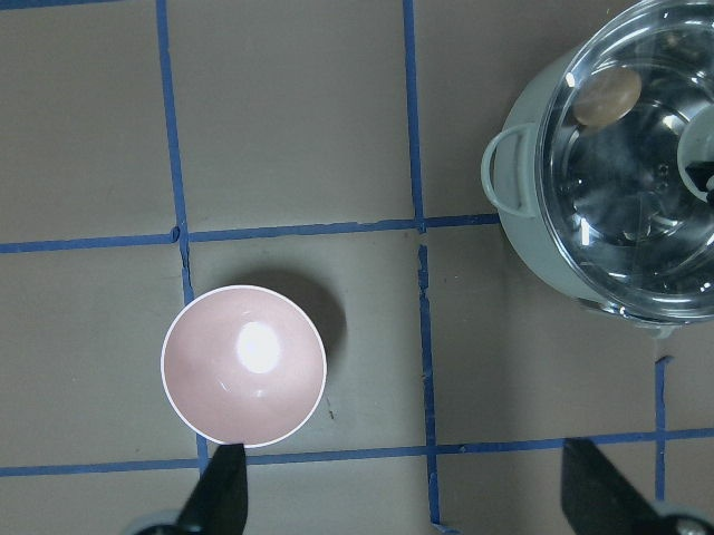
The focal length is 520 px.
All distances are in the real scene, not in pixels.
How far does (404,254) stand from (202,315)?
0.673 feet

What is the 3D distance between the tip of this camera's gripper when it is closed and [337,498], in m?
0.433

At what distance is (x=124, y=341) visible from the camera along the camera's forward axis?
53.4cm

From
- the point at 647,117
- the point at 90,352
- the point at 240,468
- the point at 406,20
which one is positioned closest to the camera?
the point at 240,468

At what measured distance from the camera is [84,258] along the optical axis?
1.722ft

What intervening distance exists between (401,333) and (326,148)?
0.662ft

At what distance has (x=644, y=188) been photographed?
473 mm

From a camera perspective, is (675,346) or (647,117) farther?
(675,346)

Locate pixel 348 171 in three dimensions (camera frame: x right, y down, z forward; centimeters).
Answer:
(-1.1, -9.8, 51.5)

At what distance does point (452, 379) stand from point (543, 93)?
0.289m

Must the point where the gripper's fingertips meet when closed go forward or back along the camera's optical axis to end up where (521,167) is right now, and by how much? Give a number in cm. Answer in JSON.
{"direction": "forward", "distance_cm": 23.7}

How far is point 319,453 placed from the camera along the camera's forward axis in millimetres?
545

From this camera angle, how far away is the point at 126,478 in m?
0.548

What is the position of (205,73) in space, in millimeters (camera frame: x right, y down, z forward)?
(-151, -193, 506)

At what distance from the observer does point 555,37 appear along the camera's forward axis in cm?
50.1

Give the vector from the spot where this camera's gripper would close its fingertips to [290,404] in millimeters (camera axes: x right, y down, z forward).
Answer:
(-80, 73, 342)

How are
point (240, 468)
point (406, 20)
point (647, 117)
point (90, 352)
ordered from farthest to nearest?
point (90, 352)
point (406, 20)
point (647, 117)
point (240, 468)

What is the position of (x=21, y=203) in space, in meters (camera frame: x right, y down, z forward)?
(-0.341, -0.067, 0.520)

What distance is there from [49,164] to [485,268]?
1.475ft

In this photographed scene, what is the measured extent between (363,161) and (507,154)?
0.149m

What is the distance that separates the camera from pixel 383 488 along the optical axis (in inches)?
21.58

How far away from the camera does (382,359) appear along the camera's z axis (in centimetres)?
53.4

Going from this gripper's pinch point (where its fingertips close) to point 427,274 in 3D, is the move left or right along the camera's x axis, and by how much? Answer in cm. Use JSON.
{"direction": "right", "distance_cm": 5.6}

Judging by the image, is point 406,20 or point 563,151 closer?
point 563,151

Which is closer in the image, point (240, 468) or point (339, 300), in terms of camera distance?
point (240, 468)

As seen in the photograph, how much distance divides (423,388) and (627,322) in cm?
21.9

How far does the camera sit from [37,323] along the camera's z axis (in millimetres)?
532
